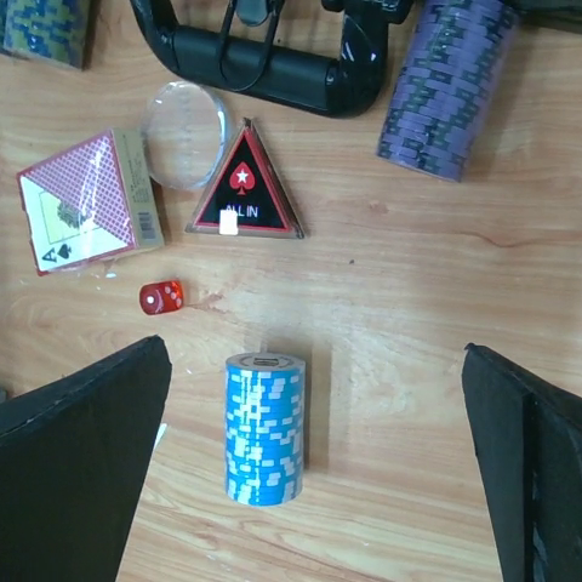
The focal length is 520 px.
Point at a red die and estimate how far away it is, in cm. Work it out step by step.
Position in the image: (159, 294)
Endpoints: (139, 301), (182, 294)
Span in the image = √((182 − 139)² + (301 − 294)²) = 44 px
True span ≈ 2.3 cm
Distance = focal length × true span ÷ span in the image = 520 × 2.3 ÷ 44 = 27.2 cm
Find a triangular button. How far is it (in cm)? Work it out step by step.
Position in the image: (244, 206)
Endpoints: (244, 234), (251, 120)
Span in the image = √((251 − 244)² + (234 − 120)²) = 114 px
True span ≈ 5.9 cm
Distance = focal length × true span ÷ span in the image = 520 × 5.9 ÷ 114 = 26.9 cm
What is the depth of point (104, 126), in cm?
31.1
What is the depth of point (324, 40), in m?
0.253
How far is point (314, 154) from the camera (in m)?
0.262
